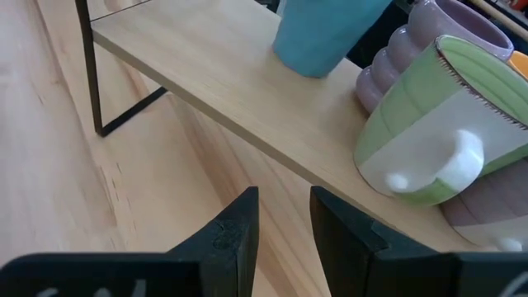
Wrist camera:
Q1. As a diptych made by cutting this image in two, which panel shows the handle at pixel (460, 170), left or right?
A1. right

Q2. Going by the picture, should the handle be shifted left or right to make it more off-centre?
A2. right

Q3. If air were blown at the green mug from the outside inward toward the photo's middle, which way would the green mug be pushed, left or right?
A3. left

